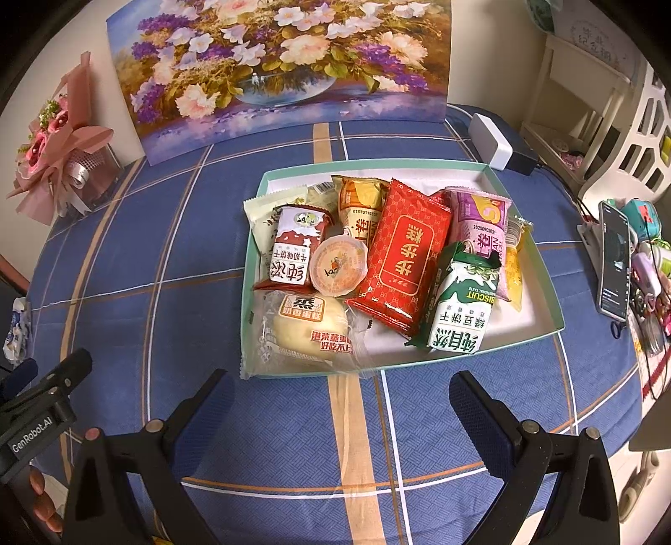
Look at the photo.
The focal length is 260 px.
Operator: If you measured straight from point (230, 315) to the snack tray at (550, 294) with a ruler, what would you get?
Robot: 32.2 cm.
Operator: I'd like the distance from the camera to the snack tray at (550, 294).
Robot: 19.7 cm.
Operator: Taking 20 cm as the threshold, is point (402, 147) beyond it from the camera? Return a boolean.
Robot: True
